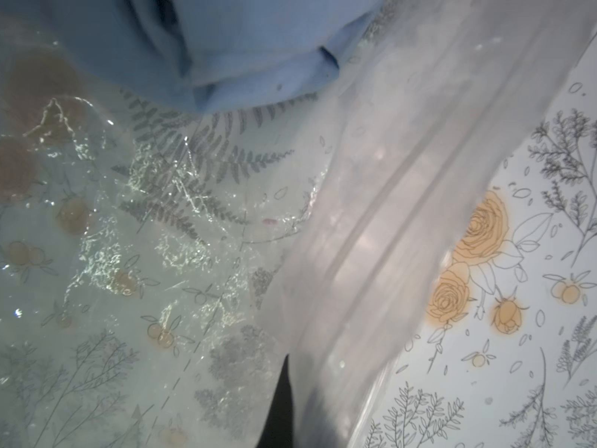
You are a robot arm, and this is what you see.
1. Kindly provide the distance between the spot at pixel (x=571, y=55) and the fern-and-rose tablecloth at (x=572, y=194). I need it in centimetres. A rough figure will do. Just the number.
7
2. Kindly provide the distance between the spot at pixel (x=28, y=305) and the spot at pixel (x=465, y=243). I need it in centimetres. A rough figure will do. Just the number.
25
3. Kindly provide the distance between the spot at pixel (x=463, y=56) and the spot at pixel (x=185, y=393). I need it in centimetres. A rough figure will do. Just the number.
23
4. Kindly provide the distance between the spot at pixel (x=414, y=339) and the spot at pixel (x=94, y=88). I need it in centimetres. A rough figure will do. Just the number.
21
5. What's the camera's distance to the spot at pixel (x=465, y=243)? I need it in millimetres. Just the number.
141
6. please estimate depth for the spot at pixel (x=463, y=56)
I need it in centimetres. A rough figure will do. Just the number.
13
